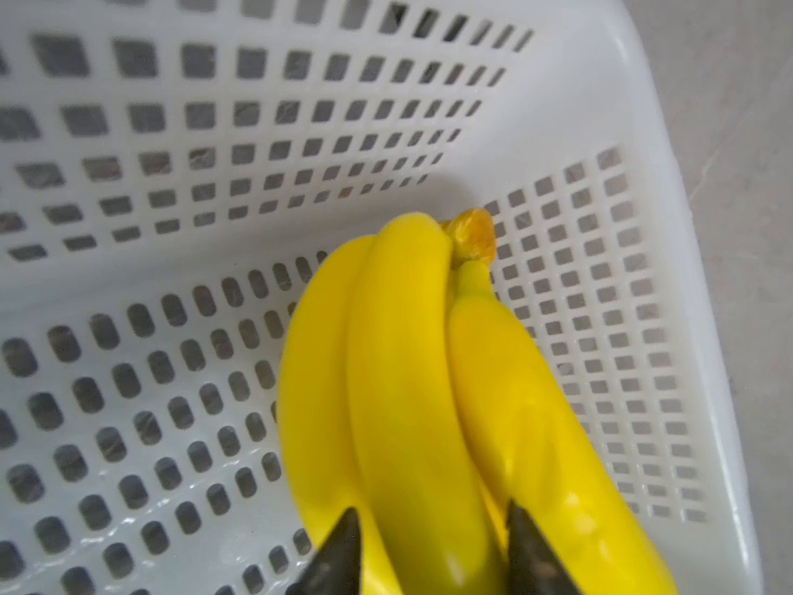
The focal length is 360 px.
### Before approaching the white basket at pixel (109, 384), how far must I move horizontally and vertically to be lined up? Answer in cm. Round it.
The in-plane displacement between the gripper axis and the white basket at pixel (109, 384) amounts to 10 cm left and 2 cm up.

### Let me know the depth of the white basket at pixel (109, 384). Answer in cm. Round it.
The distance from the camera to the white basket at pixel (109, 384) is 11 cm.

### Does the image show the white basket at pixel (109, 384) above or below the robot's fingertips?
In the image, the white basket at pixel (109, 384) is above the robot's fingertips.

